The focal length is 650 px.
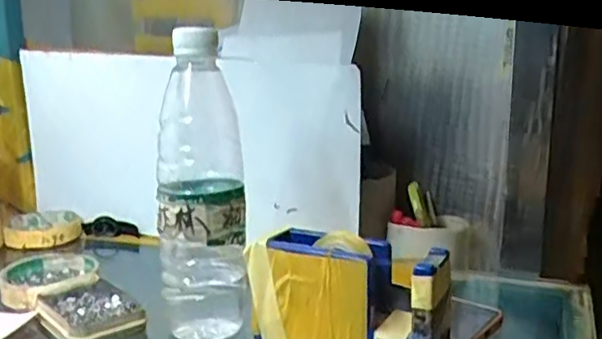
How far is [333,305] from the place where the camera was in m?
0.43

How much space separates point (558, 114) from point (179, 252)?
0.916ft

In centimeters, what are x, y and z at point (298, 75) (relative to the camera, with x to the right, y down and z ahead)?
(-0.3, -9.8, 68.1)

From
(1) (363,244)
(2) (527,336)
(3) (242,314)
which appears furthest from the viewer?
(2) (527,336)

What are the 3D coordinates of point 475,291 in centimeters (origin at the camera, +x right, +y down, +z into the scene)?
(16.6, 11.6, 61.6)

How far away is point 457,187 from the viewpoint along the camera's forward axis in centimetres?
83.9

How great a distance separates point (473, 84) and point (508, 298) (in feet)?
0.71

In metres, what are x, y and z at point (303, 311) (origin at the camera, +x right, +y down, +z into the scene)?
(0.001, 0.097, 0.443)

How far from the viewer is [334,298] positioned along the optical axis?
43.4 centimetres

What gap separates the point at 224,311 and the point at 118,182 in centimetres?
30.7

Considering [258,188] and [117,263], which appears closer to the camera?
[258,188]

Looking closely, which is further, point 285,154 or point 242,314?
point 285,154

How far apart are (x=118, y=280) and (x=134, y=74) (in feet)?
0.83

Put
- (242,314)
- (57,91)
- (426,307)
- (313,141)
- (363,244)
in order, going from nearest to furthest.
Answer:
(426,307), (363,244), (242,314), (313,141), (57,91)

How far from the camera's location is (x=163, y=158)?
1.555 feet

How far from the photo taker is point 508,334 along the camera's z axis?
57.3 cm

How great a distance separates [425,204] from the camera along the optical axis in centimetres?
70.4

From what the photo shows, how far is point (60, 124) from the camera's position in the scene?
0.77 m

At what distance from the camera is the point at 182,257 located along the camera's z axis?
0.48 metres

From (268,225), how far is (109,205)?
20.2 centimetres

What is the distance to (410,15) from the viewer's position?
0.75 meters

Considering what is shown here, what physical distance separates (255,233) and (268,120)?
124 mm

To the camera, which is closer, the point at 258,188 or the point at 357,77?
the point at 357,77
